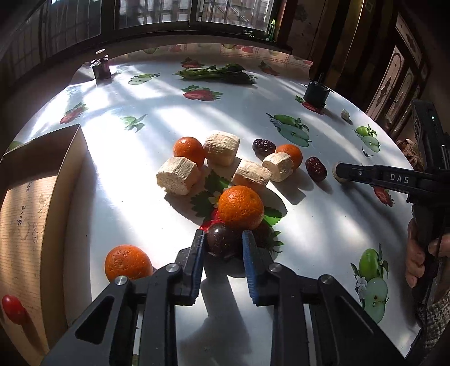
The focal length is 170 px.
Question: Laying a cloth over one half of the frame, right or left, which half leaves the dark round fruit at (x=316, y=169) uncovered?
Answer: left

Question: If someone meant to list the dark round fruit at (x=316, y=169) and the orange at (x=241, y=207) from left to right but mistakenly went right to left, which would they name first, the dark round fruit at (x=316, y=169) or the orange at (x=241, y=207)?
Answer: the dark round fruit

Question: In a nearest-first ordering of the orange at (x=241, y=207) and the dark round fruit at (x=316, y=169) by distance from the camera, would placing the dark round fruit at (x=316, y=169) second be wrong or correct?
Answer: correct

Question: At a constant speed, which of the dark round fruit at (x=316, y=169) or the orange at (x=241, y=207) would the camera reach later if heading straight for it?
Answer: the dark round fruit

